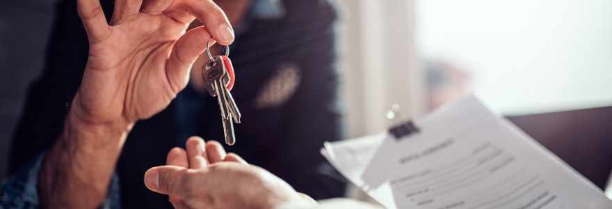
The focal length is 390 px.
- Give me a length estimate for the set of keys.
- about 9.0 cm
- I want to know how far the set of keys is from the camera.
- about 33.0 cm
